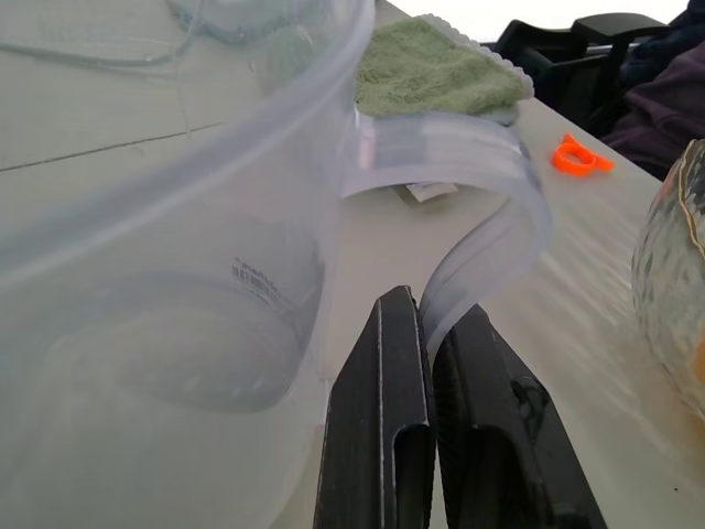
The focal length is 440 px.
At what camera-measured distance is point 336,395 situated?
6.6 cm

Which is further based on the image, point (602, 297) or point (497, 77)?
point (497, 77)

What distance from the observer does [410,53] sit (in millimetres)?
308

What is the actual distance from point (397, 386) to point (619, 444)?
0.468ft

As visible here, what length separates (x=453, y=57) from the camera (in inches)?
11.58

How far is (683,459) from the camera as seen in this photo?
0.16m

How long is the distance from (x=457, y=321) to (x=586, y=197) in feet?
0.73

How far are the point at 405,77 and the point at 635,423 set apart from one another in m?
0.23

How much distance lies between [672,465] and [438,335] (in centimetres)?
14.6

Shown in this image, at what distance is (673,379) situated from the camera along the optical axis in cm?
14.9

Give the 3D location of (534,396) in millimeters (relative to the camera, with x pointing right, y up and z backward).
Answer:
(28, -19, -64)

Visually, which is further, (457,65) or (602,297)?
(457,65)

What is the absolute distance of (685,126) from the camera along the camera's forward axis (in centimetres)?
48.3

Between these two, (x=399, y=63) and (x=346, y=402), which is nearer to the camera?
(x=346, y=402)

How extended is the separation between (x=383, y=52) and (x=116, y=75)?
6.91 inches

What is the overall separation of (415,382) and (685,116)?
598 millimetres

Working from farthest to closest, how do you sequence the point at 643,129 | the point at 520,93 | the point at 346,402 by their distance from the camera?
the point at 643,129 > the point at 520,93 > the point at 346,402

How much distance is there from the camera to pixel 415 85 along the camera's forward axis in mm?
282

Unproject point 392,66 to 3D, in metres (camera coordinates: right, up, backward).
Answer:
(0.031, 0.135, -0.295)

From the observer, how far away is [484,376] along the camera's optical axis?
0.211ft

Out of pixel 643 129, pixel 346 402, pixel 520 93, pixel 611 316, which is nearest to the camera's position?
pixel 346 402

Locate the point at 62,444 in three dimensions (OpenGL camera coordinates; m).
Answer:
(-0.082, -0.052, -0.124)

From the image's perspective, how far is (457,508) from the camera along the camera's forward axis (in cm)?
6.3
